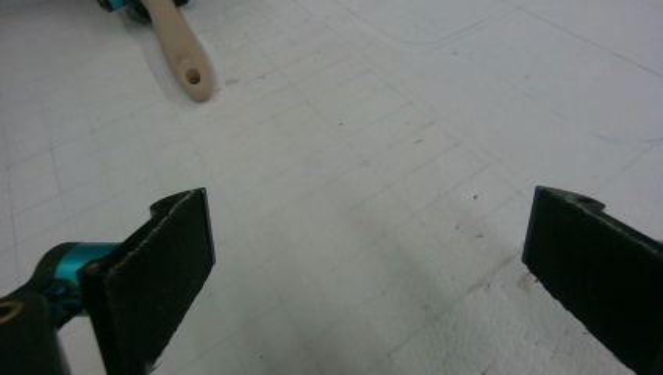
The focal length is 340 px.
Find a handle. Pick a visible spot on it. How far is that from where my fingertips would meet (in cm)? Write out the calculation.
Where the fingertips would meet: at (357, 206), depth ≈ 11.2 cm
Handle: at (183, 50), depth ≈ 21.4 cm
Ahead = object depth − fingertip depth = 21.4 − 11.2 = 10.2 cm
Right of the fingertips ≈ -10.2 cm
Down from the fingertips ≈ -9.3 cm
Distance = √(ahead² + right² + down²) = √(10.2² + (-10.2)² + (-9.3)²) = 17.2 cm
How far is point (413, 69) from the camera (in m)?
0.22
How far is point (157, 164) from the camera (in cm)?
18.5
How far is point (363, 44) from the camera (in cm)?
23.6
